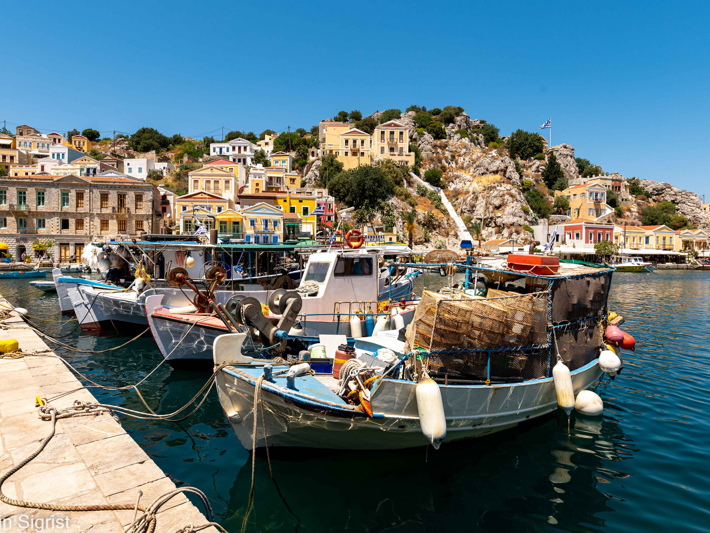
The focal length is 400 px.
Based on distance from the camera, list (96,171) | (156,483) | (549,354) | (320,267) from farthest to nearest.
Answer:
(96,171)
(320,267)
(549,354)
(156,483)

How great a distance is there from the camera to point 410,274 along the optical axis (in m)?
20.3

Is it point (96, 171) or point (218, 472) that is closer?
point (218, 472)

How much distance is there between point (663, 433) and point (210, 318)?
422 inches

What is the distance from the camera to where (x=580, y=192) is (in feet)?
263

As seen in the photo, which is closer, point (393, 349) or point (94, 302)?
point (393, 349)

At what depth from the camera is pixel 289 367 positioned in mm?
7185

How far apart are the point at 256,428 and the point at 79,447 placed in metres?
2.22

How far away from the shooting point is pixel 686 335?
16260 mm

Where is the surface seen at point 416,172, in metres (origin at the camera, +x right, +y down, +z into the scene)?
(11.88, -18.17, 78.38)

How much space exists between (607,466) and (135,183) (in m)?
49.6

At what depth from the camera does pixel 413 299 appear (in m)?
15.1

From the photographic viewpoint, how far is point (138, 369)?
11530 millimetres

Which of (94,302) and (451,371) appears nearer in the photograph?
(451,371)

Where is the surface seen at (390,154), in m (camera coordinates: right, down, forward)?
(6.75, -21.52, 77.59)

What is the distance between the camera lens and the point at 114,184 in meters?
44.6

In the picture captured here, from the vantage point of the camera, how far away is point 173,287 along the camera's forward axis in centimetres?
1447

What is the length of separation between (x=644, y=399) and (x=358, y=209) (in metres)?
53.0

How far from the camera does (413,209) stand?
2651 inches

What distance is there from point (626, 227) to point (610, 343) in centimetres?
8167

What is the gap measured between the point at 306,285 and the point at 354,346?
11.9 ft

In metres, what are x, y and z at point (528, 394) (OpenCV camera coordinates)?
(3.05, 2.25, 7.16)

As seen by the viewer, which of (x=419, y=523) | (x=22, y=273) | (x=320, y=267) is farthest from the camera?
(x=22, y=273)
